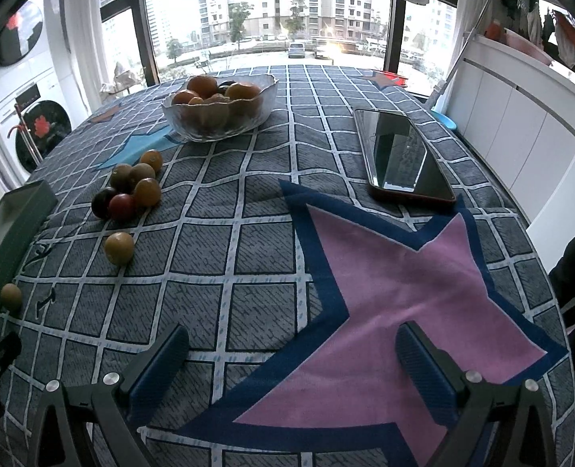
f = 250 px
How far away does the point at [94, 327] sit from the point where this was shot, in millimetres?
107 millimetres
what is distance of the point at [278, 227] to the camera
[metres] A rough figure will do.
0.15 metres
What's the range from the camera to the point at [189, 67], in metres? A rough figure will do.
1.73 metres
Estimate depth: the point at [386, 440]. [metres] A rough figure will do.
0.07 metres
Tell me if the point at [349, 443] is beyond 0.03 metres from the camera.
yes
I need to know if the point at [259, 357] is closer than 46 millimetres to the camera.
no
